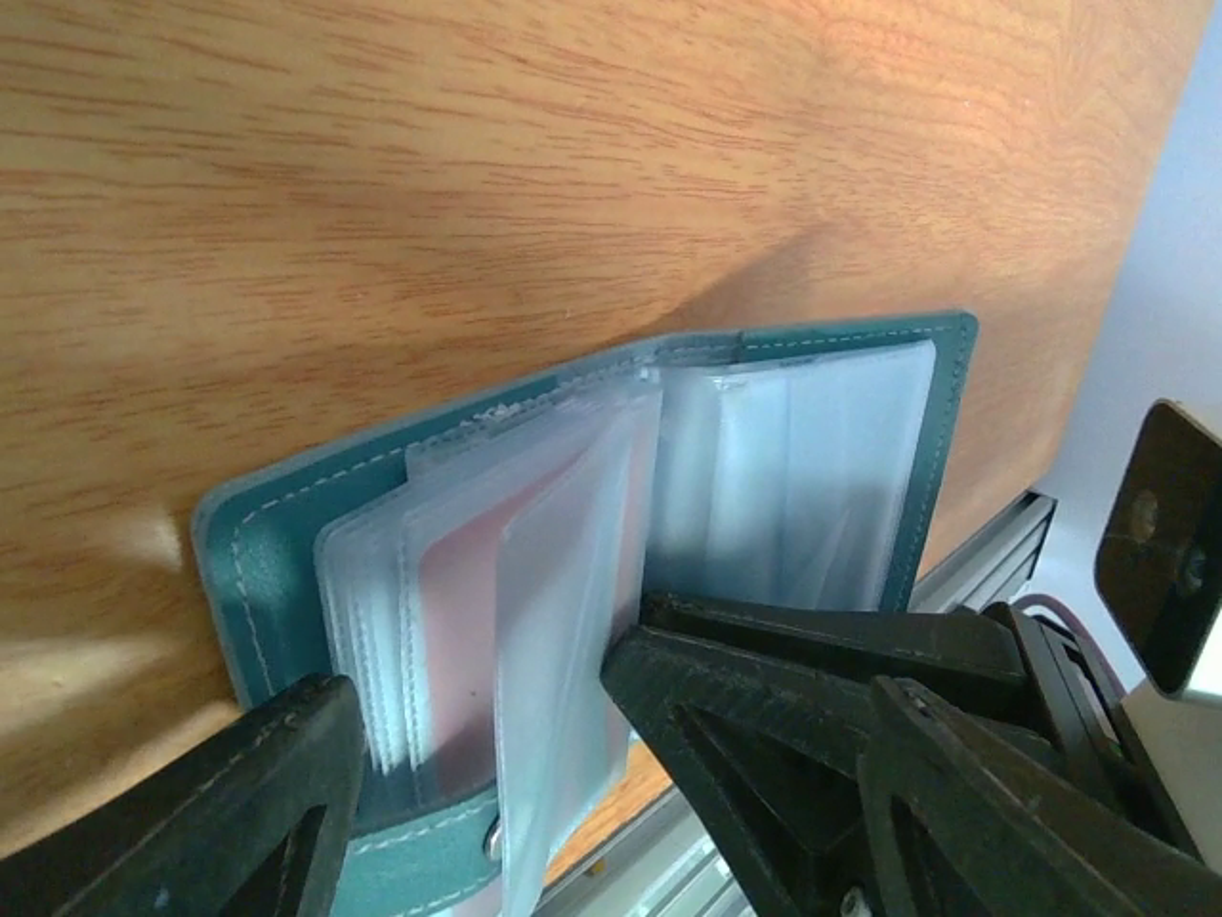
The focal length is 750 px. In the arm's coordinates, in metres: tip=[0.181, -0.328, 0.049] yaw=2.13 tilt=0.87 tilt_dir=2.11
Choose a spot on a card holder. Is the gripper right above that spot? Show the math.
Card holder: at (468, 545)
Going straight down, the gripper lands at: (491, 639)
Error right in the image ~ -0.001 m
Error up in the image ~ 0.016 m
Image right, in the arm's axes = (cos(yaw), sin(yaw)) = (cos(2.13), sin(2.13)) = (-0.531, 0.848)
Image up, in the arm's axes = (-sin(yaw), cos(yaw)) = (-0.848, -0.531)
Move = error right * image right + error up * image up = -0.001 * (-0.531, 0.848) + 0.016 * (-0.848, -0.531) = (-0.013, -0.009) m
Target = tip + move = (0.181, -0.328) + (-0.013, -0.009) = (0.168, -0.337) m
Distance to move = sqrt((-0.013)**2 + (-0.009)**2) = 0.016 m
Lined up (within 0.02 m)? 0.016 < 0.02, so yes
